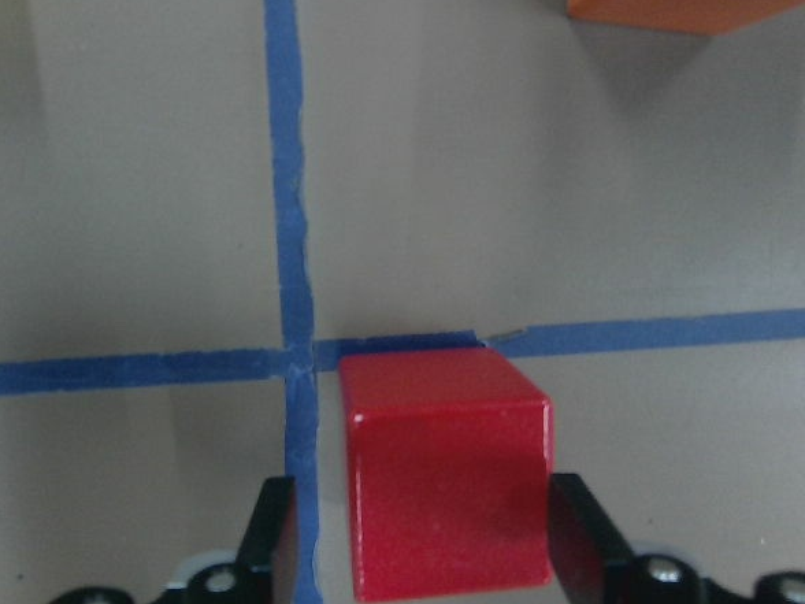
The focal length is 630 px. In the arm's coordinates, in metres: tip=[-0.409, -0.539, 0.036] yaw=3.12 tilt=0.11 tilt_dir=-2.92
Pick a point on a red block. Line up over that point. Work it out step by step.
Red block: at (446, 426)
Spot straight below the gripper: (419, 506)
Gap right in the picture ≈ 0.005 m
Gap up in the picture ≈ 0.024 m
Picture right, in the arm's axes = (cos(yaw), sin(yaw)) = (cos(3.12), sin(3.12)) = (-1.000, 0.022)
Picture up, in the arm's axes = (-sin(yaw), cos(yaw)) = (-0.022, -1.000)
Move = gap right × picture right + gap up × picture up = 0.005 × (-1.000, 0.022) + 0.024 × (-0.022, -1.000) = (-0.006, -0.024) m
Target = tip + move = (-0.409, -0.539) + (-0.006, -0.024) = (-0.415, -0.563) m
Length of the move = √((-0.006)² + (-0.024)²) = 0.025 m
Lined up before moving (within 0.02 m)? 0.025 ≥ 0.02, so no
